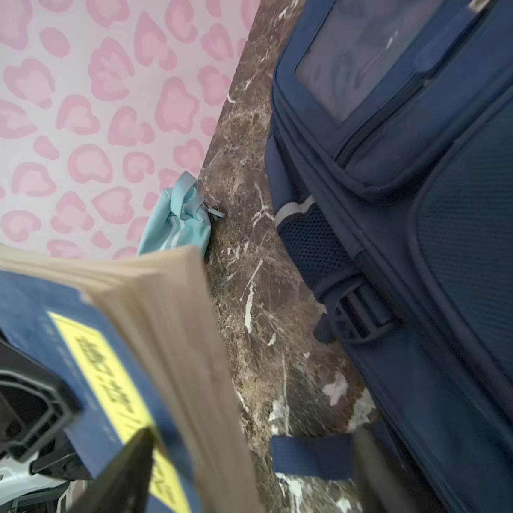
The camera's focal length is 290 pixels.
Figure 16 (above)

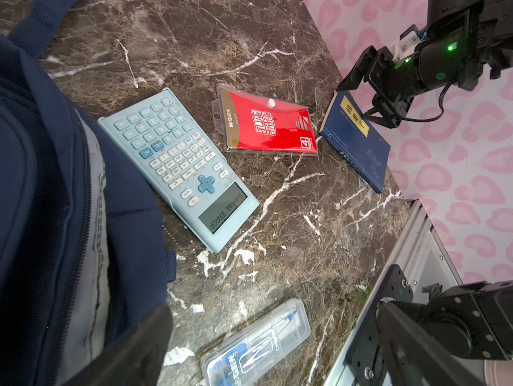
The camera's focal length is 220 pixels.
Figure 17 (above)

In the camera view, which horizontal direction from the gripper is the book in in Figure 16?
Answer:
left
